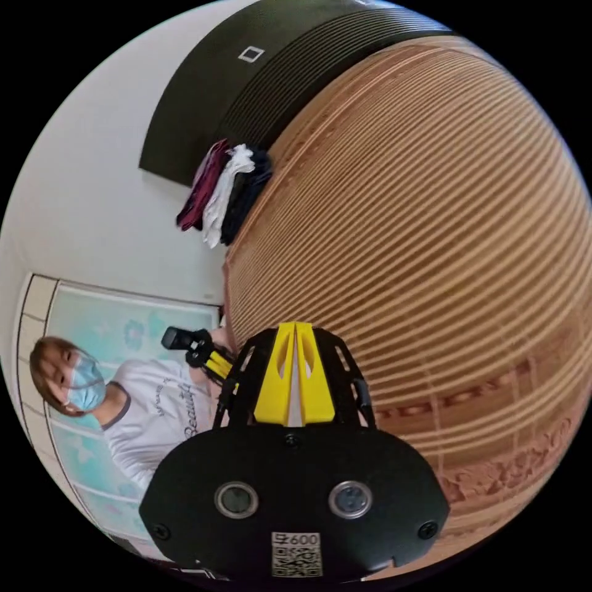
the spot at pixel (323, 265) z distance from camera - 41 centimeters.
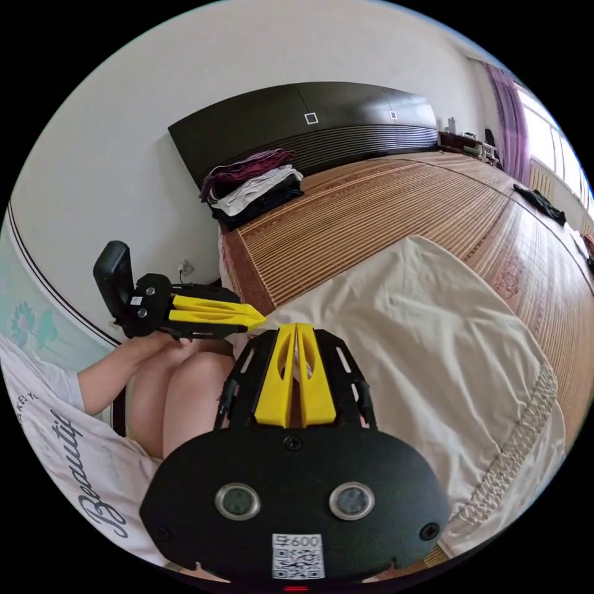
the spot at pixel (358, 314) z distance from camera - 41 centimeters.
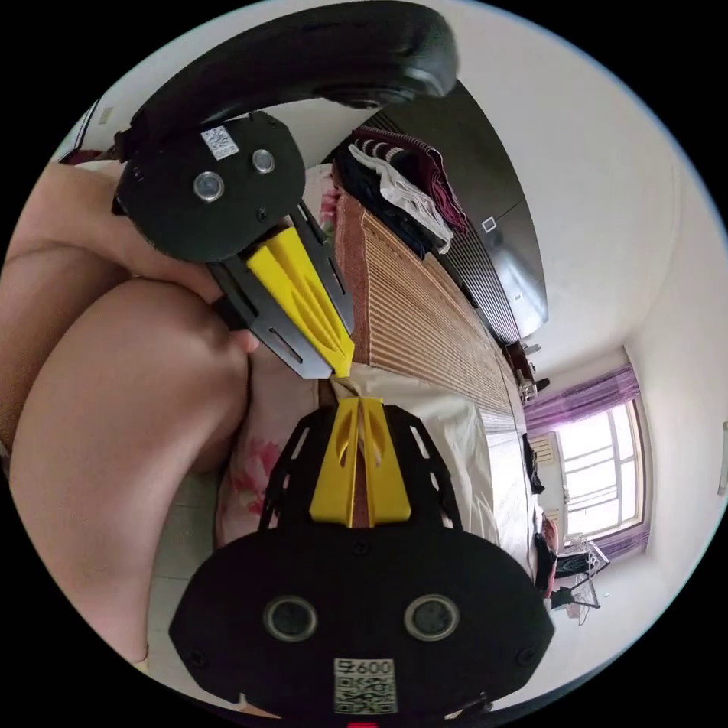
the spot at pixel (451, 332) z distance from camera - 103 centimeters.
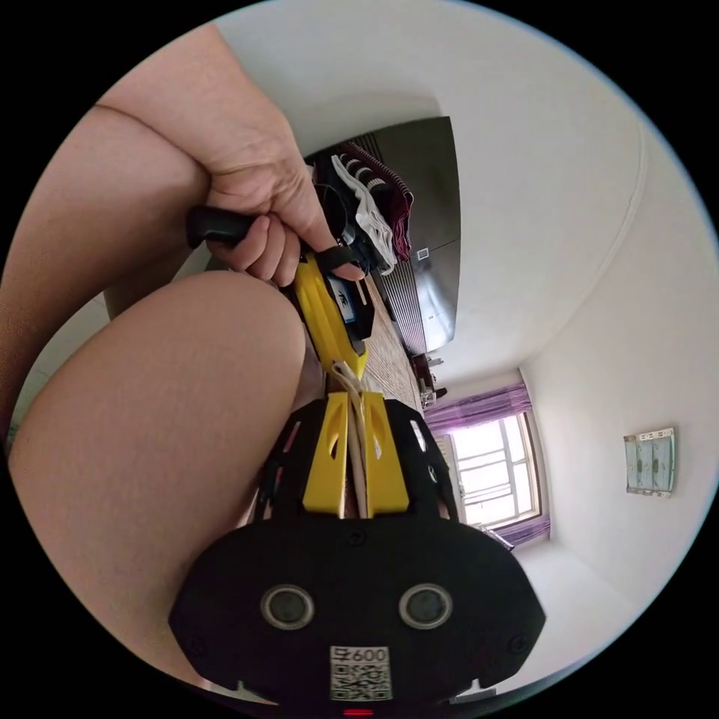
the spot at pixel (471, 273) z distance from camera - 278 centimeters.
